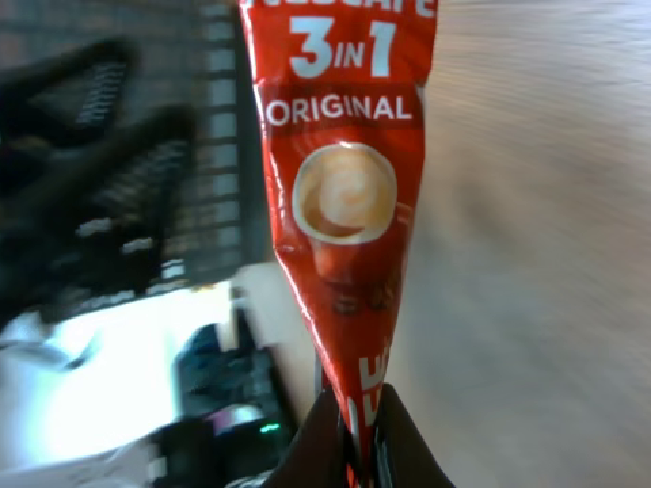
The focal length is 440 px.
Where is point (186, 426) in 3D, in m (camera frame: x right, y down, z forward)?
(-0.156, 0.206, 0.510)

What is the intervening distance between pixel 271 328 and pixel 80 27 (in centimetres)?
42.4

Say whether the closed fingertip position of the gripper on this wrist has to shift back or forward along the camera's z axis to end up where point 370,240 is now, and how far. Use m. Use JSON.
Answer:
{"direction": "back", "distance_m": 0.025}

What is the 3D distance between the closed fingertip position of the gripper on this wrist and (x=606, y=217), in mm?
89

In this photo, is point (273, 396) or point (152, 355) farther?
point (152, 355)

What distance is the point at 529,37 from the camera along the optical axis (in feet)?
0.458

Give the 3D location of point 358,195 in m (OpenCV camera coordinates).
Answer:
(0.005, -0.008, 0.070)

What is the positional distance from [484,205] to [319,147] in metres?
0.120

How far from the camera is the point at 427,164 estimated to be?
208 millimetres

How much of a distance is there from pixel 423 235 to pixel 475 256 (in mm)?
41

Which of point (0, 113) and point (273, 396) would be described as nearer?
point (0, 113)

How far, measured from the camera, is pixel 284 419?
546mm

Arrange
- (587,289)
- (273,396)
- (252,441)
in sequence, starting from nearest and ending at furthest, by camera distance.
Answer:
(587,289) < (252,441) < (273,396)

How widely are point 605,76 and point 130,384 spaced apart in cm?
310.2

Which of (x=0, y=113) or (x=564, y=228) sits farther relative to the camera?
(x=0, y=113)

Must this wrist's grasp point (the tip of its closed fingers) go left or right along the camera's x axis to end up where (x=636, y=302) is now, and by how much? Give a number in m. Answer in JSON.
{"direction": "right", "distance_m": 0.079}

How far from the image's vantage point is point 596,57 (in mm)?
118

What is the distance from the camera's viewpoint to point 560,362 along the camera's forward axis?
143mm

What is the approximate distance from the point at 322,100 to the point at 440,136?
0.137m

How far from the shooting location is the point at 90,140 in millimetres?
271

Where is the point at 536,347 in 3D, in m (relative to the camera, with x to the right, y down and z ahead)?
(0.076, 0.037, 0.153)

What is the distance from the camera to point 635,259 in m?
0.114

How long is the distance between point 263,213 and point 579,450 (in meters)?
0.477

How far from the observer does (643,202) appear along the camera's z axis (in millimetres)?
110

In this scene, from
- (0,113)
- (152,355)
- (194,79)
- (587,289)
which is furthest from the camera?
(152,355)

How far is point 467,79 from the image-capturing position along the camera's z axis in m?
0.173

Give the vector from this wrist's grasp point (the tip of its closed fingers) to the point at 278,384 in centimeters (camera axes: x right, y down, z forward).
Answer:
(-6.9, 15.5, 50.6)
